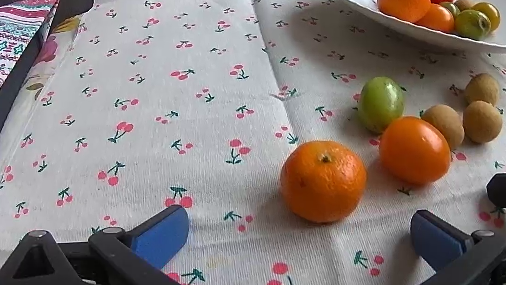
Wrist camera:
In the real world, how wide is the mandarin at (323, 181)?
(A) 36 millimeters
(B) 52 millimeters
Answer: (A) 36 millimeters
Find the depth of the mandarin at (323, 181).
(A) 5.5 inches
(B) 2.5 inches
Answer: (A) 5.5 inches
